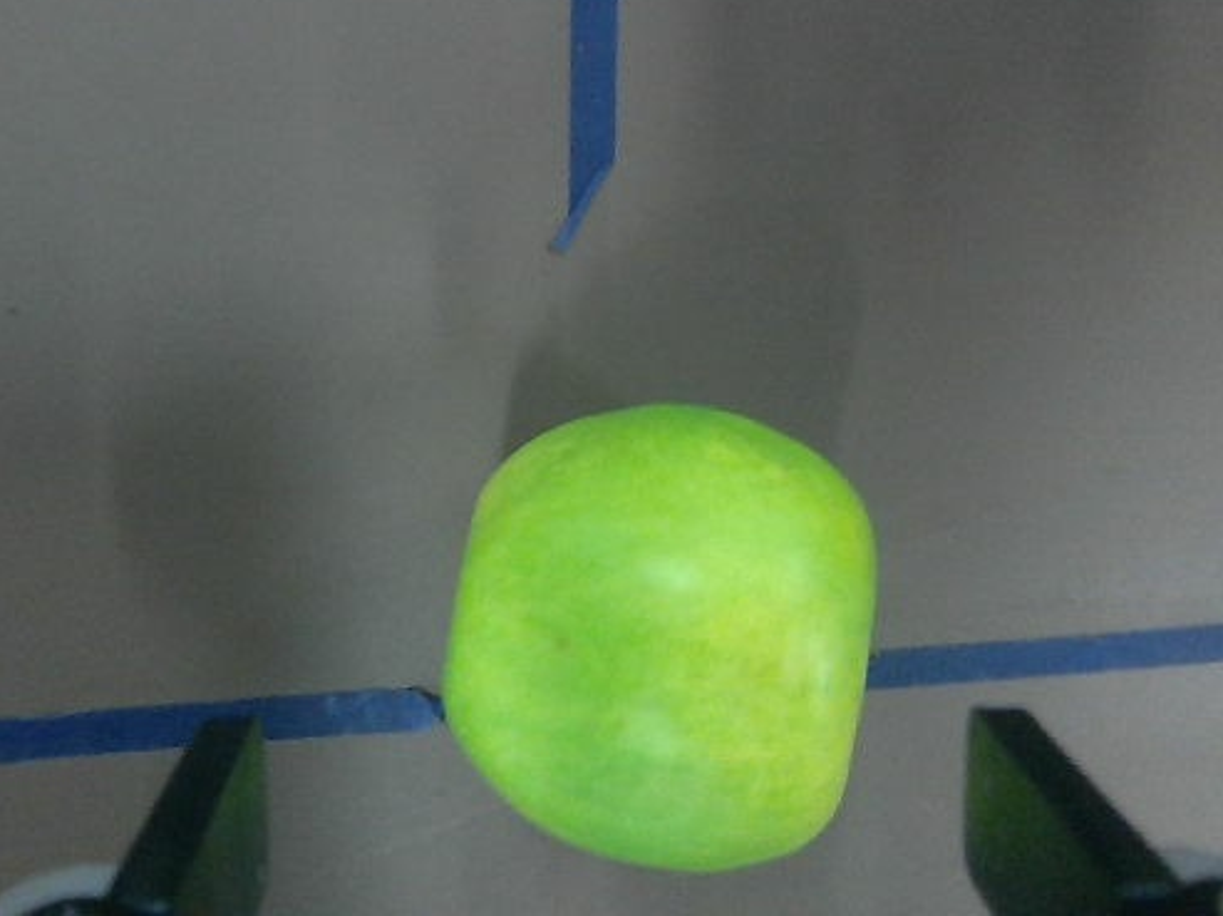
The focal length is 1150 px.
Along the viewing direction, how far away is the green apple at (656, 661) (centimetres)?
Around 18.3cm

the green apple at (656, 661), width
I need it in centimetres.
Around 7.1cm

